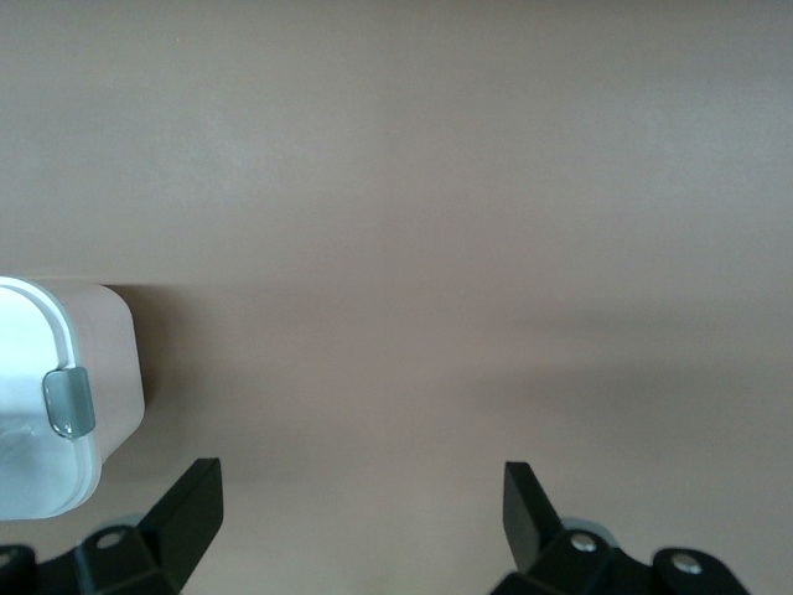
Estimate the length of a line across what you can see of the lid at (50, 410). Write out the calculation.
Actual span ≈ 21.3 cm
Opposite edges: (50, 294), (50, 516)
Span in pixels = 516 - 294 = 222 px
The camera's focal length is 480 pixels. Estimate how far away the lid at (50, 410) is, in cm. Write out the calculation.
Distance from the camera = focal length × actual span / span in pixels = 480 × 21.3 / 222 = 46.1 cm
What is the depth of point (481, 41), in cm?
51.1
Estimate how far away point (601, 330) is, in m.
0.563
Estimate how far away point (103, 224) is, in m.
0.562
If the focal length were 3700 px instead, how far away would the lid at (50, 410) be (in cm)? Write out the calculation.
Distance from the camera = focal length × actual span / span in pixels = 3700 × 21.3 / 222 = 355.0 cm
